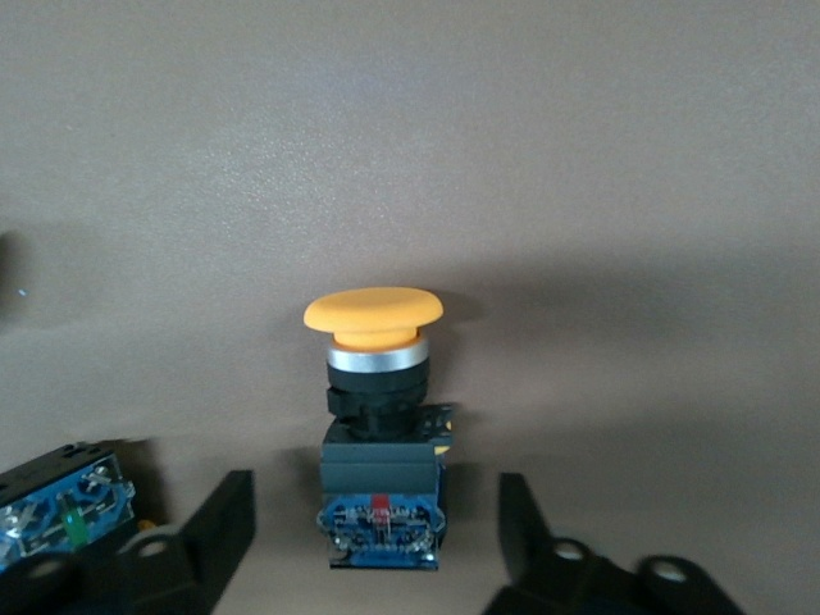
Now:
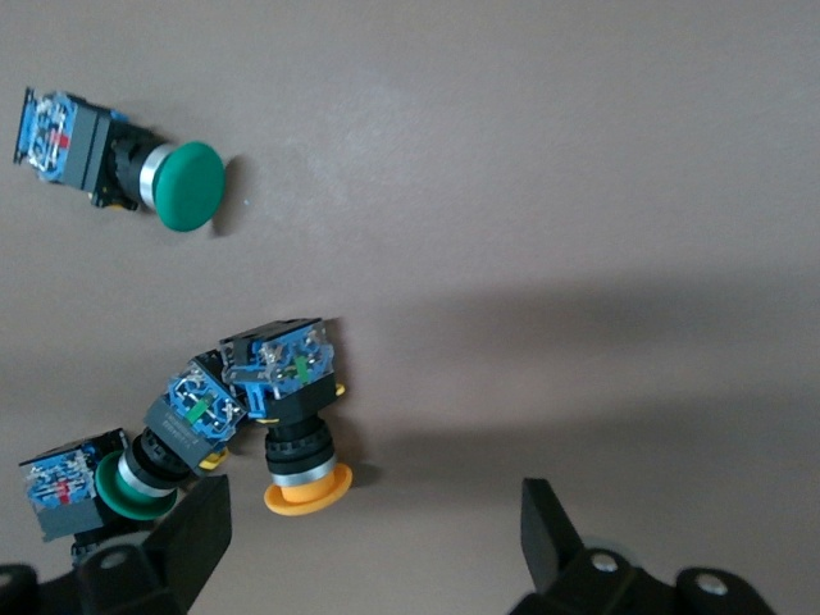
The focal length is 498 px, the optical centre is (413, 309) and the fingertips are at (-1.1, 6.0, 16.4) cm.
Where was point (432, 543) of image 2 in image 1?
out of view
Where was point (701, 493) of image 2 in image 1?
out of view
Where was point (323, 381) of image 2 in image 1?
[115, 533]
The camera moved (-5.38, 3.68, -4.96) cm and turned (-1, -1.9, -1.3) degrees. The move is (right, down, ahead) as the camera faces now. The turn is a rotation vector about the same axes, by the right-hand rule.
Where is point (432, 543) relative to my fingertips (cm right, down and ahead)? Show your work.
Same point in image 1: out of view, so can't triangulate
Depth by eye ~ 23.7 cm
Right of the camera ~ 0.9 cm
Down from the camera ~ 11.3 cm
From the fingertips = (right, down, depth) - fingertips = (0.9, 11.3, 23.7) - (-1.1, 6.0, 16.4) = (2.0, 5.3, 7.3) cm
Would closing now pinch that exact spot? no
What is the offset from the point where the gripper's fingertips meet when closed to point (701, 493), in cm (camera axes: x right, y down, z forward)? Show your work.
Same point in image 1: out of view, so can't triangulate
Depth by eye ~ 21.6 cm
Right of the camera ~ 12.7 cm
Down from the camera ~ 8.1 cm
From the fingertips = (right, down, depth) - fingertips = (12.7, 8.1, 21.6) - (-1.1, 6.0, 16.4) = (13.8, 2.1, 5.2) cm
Would closing now pinch that exact spot? no
